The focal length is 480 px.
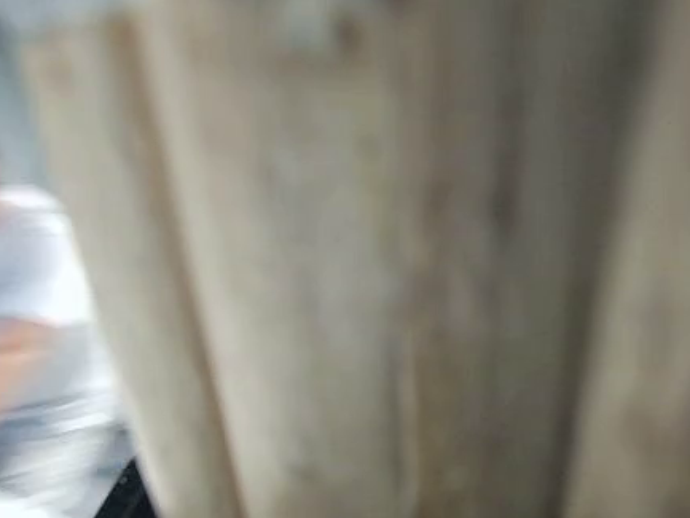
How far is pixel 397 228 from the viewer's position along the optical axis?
0.037m

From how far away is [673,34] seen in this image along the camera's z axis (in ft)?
0.115

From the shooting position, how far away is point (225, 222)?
4.8 cm

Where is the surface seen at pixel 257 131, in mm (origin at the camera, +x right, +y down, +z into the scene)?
(-7, -11, 42)

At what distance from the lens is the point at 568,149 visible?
0.095 feet

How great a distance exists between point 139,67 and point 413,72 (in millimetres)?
25

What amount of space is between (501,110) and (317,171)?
0.69 inches

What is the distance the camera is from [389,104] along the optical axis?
40 millimetres

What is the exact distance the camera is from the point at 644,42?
1.39 inches

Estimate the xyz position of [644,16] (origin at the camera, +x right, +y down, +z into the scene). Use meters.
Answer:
(0.023, -0.018, 0.035)

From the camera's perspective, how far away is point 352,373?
4.7 centimetres

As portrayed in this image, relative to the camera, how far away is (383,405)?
4.6 centimetres

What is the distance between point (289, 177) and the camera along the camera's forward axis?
43 mm

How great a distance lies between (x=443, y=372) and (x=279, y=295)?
0.059ft

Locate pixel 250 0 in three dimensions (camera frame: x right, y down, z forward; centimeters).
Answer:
(-0.6, -1.7, 3.5)

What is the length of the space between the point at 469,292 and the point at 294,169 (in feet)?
0.060
